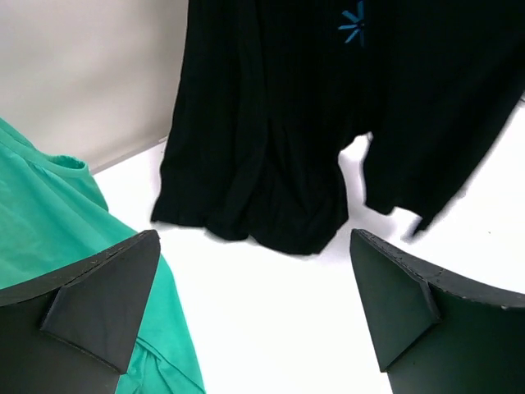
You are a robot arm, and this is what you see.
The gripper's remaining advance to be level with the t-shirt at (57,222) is 12 centimetres.
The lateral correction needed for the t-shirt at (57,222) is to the left.
